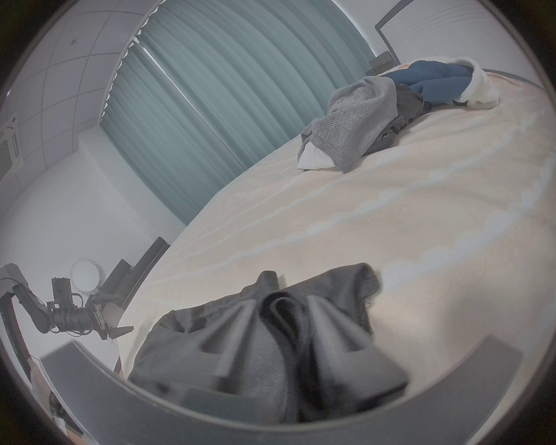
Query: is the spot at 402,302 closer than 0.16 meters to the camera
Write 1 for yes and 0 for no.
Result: 1
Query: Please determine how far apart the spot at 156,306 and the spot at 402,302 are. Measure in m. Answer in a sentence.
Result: The real-world distance between the spot at 156,306 and the spot at 402,302 is approximately 0.49 meters.
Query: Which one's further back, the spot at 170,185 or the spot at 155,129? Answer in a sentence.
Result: Between the spot at 170,185 and the spot at 155,129, the object deeper in the scene is the spot at 170,185.
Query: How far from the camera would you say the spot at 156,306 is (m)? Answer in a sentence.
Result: In camera coordinates, the spot at 156,306 has a depth of 0.30 meters.
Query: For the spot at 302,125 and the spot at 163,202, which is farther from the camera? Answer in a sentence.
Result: From the camera's viewpoint, the farther of the spot at 302,125 and the spot at 163,202 is the spot at 163,202.
